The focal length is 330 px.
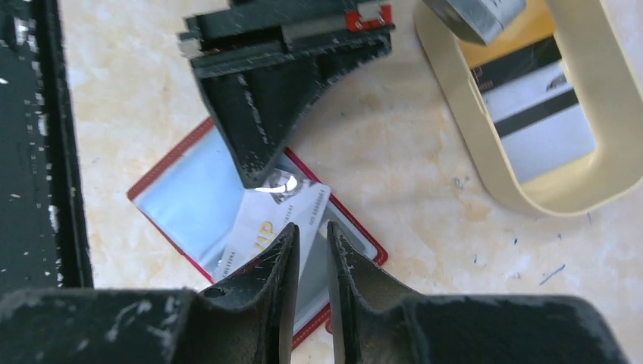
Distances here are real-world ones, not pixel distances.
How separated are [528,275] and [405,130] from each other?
14.3 centimetres

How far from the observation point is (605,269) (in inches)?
9.76

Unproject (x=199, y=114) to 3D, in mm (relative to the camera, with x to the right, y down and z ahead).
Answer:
(-86, -49, 229)

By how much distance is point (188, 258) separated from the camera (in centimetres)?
22.5

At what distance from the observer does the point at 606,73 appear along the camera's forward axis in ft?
0.723

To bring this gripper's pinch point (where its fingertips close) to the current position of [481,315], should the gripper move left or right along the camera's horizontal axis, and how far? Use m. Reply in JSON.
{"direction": "right", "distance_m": 0.020}

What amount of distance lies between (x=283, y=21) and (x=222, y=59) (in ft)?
0.119

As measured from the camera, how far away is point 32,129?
221 mm

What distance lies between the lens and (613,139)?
0.233 m

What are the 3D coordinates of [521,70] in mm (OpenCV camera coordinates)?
(145, -83, 235)

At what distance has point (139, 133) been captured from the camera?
0.227 m

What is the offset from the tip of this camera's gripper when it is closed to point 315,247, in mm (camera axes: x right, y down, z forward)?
(0, 22, 73)

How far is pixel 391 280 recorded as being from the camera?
0.085 meters

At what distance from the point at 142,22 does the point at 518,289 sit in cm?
33.4

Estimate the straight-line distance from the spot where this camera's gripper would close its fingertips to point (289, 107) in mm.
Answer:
72

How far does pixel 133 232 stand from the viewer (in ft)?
0.742

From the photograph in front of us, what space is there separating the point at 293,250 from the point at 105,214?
7.16 inches

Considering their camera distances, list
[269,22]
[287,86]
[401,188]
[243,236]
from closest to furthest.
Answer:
[269,22] < [287,86] < [243,236] < [401,188]

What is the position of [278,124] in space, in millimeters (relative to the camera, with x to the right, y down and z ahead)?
(-25, -34, 187)

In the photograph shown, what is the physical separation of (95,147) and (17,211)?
6.6 cm

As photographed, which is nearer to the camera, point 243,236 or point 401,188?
point 243,236

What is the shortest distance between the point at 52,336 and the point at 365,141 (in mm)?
218

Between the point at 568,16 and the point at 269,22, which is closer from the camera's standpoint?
the point at 269,22

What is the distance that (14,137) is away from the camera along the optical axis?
21.9cm

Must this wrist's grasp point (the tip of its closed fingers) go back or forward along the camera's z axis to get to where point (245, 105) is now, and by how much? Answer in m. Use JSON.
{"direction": "forward", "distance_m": 0.030}

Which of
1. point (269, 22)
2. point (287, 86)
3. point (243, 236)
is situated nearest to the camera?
point (269, 22)

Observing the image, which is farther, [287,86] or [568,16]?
[568,16]
